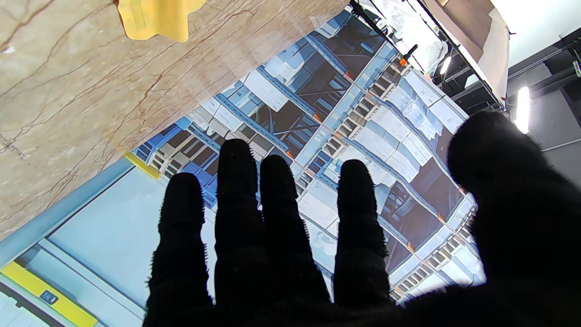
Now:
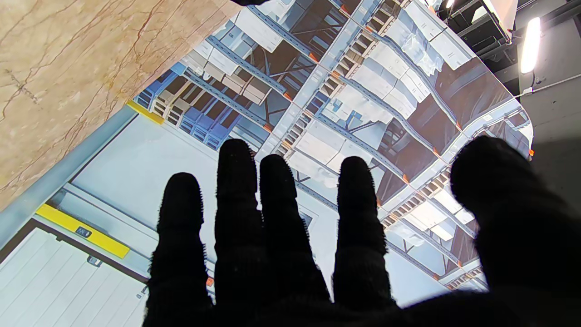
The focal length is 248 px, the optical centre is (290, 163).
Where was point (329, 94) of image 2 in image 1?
[332, 154]
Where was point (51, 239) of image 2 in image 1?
[11, 304]
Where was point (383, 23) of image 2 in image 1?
[384, 89]
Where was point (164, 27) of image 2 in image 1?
[172, 87]
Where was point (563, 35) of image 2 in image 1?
[552, 103]
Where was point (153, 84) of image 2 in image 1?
[155, 137]
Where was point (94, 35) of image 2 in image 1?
[98, 95]
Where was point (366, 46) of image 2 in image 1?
[368, 109]
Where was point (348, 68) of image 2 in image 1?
[351, 129]
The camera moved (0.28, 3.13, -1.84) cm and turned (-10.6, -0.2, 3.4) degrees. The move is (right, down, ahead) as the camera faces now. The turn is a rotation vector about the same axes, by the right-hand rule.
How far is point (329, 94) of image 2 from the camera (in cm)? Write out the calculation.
Same point in image 1: (332, 154)
Lens distortion: small
Without the rotation = (332, 154) rotated by (10.6, 0.2, -3.4) degrees = (332, 105)
Disparity in y = 105 - 94 = 11 px
Pixels from centre = 105 - 163 = -58 px
Depth = (focal length * move down - pixels from centre * move ahead) / disparity = (248 * 3.13 - (-58) * (-1.84)) / 11 = (776.24 - 106.72) / 11 = 669.52 / 11 = 60.9 cm
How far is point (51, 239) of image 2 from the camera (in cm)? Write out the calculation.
Same point in image 1: (11, 304)
Lens distortion: too large to triangulate
Estimated depth ~ 36.3 cm
